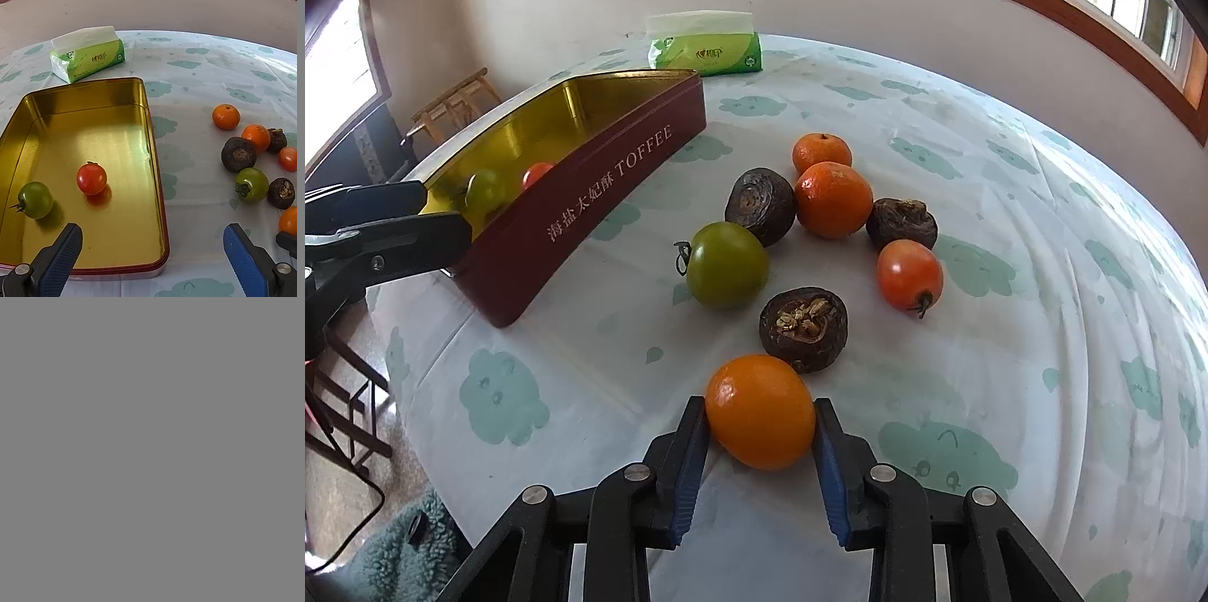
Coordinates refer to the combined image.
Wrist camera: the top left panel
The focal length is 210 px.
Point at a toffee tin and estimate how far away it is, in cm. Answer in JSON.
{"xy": [151, 149], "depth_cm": 19.1}
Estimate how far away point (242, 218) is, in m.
0.196
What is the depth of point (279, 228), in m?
0.186
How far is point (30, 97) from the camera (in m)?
0.250
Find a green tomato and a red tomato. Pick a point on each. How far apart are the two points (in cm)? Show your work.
Green tomato: at (35, 199), depth ≈ 17.3 cm
Red tomato: at (91, 178), depth ≈ 19.4 cm
Gap across the image ≈ 5.5 cm
Depth gap = 19.4 − 17.3 = 2.1 cm
Straight-line distance = √(gap across the image² + depth gap²) = √(5.5² + 2.1²) = 5.9 cm
